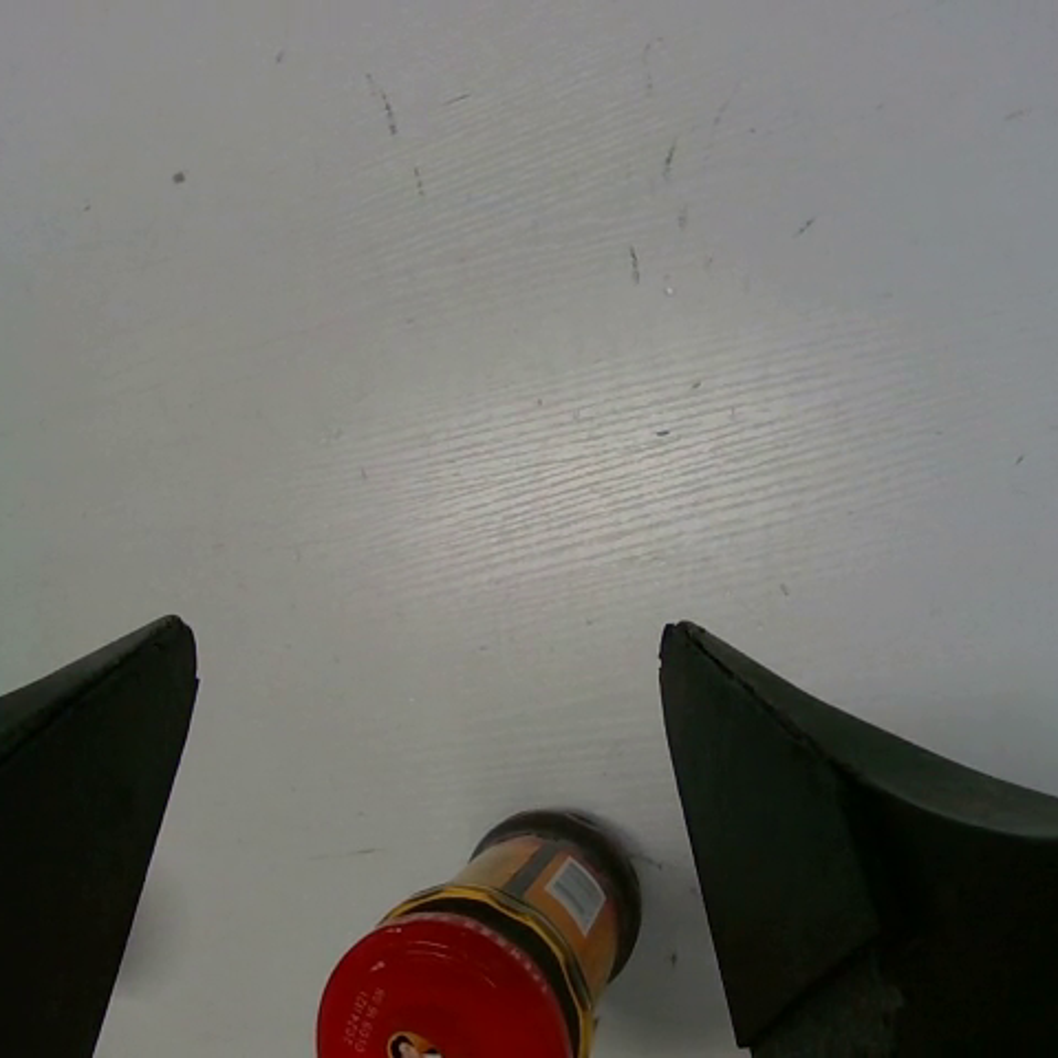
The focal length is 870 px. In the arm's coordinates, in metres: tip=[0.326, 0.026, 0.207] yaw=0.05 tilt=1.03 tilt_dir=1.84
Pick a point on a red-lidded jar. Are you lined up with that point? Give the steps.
Red-lidded jar: at (490, 964)
Spot straight below the gripper: (622, 637)
Gap right in the picture ~ -0.009 m
Gap up in the picture ~ -0.078 m
Picture right, in the arm's axes = (cos(yaw), sin(yaw)) = (cos(0.05), sin(0.05)) = (0.999, 0.050)
Picture up, in the arm's axes = (-sin(yaw), cos(yaw)) = (-0.050, 0.999)
Move = gap right * picture right + gap up * picture up = -0.009 * (0.999, 0.050) + (-0.078) * (-0.050, 0.999) = (-0.005, -0.078) m
New position = tip + move = (0.326, 0.026) + (-0.005, -0.078) = (0.321, -0.052) m
Distance to move = sqrt((-0.005)**2 + (-0.078)**2) = 0.078 m
Lined up (within 0.02 m)? 0.078 >= 0.02, so no
